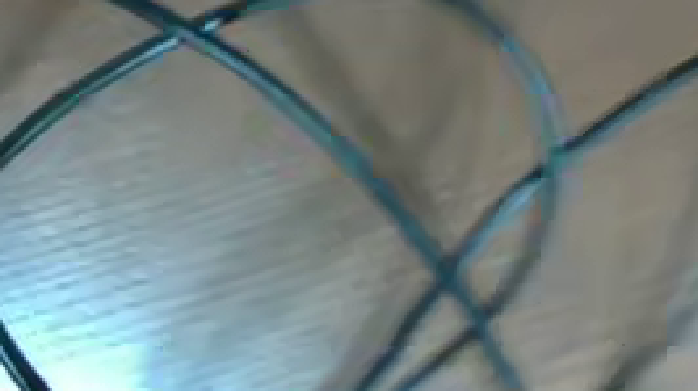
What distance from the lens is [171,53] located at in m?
0.24

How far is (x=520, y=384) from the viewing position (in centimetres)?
30.0

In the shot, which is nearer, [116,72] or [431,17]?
[116,72]

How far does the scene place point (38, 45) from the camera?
0.729 ft

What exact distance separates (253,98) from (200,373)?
0.271ft

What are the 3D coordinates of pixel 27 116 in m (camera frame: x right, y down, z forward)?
(-0.085, -0.021, 0.224)

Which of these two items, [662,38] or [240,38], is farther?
[662,38]

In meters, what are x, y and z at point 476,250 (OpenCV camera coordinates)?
(0.042, 0.018, 0.285)

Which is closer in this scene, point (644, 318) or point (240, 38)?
point (240, 38)

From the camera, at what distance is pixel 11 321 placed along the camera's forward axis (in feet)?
0.76

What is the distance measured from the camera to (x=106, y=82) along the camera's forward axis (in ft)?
0.76

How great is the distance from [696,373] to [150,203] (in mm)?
220

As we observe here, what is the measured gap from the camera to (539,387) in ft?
0.99

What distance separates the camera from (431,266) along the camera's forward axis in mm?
279

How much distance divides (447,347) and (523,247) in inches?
1.67

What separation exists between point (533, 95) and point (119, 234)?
0.462ft

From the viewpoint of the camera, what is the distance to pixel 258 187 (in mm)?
252

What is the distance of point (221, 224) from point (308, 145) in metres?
0.04

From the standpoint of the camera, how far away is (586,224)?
30.0 cm

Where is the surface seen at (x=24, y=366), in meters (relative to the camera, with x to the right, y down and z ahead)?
(-0.089, 0.046, 0.234)

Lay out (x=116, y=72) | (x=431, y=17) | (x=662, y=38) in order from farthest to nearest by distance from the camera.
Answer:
(x=662, y=38), (x=431, y=17), (x=116, y=72)

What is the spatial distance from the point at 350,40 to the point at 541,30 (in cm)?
6.9

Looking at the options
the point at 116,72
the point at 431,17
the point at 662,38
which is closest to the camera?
the point at 116,72
